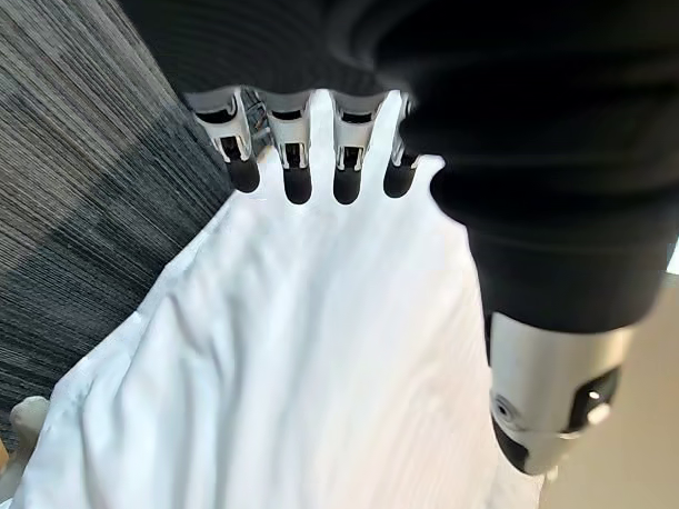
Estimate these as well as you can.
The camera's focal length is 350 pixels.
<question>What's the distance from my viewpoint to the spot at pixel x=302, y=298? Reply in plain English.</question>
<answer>29.8 centimeters from the camera.</answer>
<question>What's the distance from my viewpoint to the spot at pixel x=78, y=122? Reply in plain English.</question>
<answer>57.4 centimeters from the camera.</answer>
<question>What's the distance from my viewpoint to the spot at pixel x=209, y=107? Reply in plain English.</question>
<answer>12.2 centimeters from the camera.</answer>
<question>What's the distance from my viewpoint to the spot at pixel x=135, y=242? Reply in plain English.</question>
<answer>67.3 centimeters from the camera.</answer>
